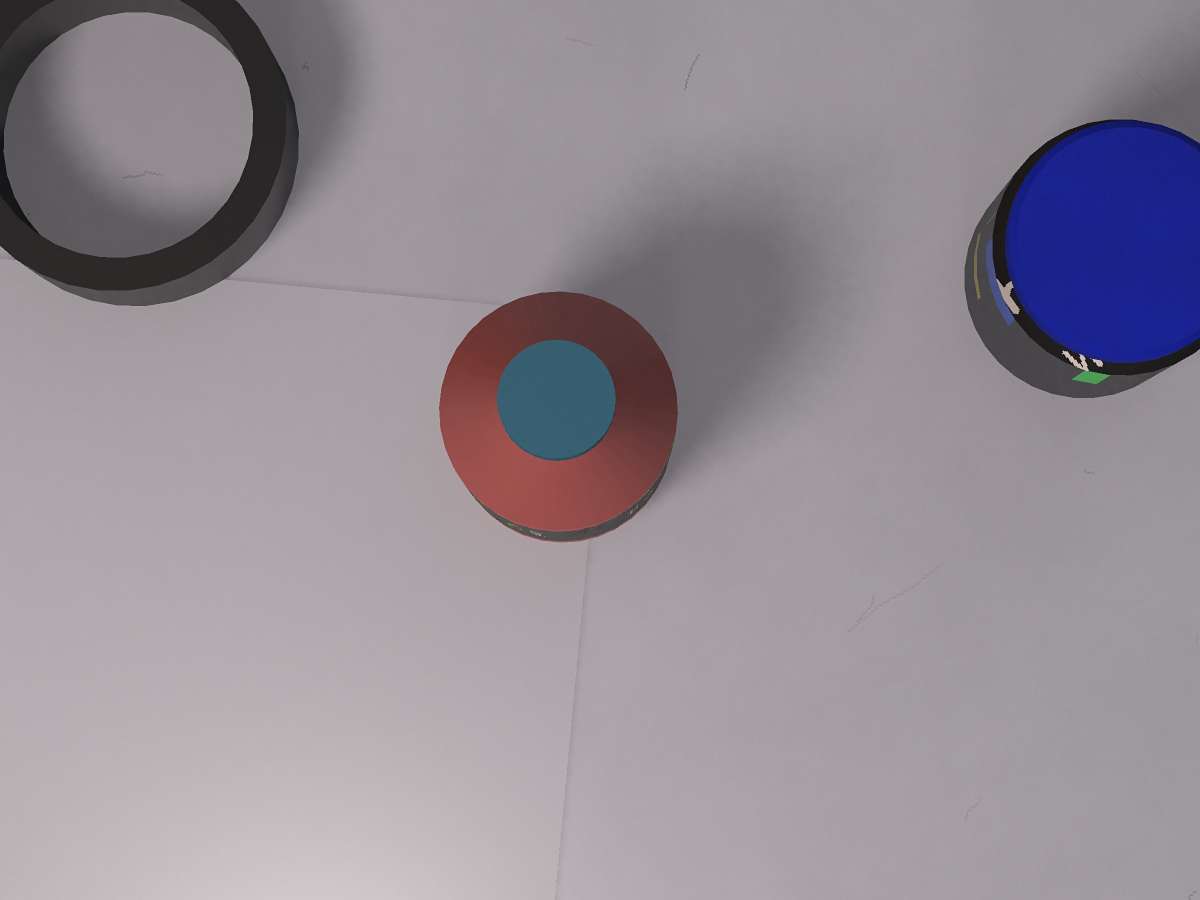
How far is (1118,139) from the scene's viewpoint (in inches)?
44.14

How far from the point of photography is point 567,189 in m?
1.24

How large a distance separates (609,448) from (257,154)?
151 millimetres

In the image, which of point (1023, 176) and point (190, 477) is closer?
point (1023, 176)

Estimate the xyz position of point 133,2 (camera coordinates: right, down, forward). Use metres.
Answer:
(-0.133, -0.127, 1.222)

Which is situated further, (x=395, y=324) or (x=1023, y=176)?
(x=395, y=324)

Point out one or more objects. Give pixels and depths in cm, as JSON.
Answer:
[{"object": "jar", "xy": [1092, 260], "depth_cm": 111.9}]

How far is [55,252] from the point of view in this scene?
1188 mm

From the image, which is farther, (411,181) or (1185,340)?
(411,181)

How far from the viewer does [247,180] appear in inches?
46.81

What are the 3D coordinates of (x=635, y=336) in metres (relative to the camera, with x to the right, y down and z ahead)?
(0.009, -0.030, 1.125)

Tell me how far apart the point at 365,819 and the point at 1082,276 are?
26.7 centimetres

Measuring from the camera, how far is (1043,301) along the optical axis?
111.9 centimetres

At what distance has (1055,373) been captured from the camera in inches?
46.15

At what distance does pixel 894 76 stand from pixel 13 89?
0.25 metres

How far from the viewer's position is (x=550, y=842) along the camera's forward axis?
1.23 metres

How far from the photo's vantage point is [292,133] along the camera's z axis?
1214 millimetres

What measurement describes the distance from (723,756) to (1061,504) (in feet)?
0.40
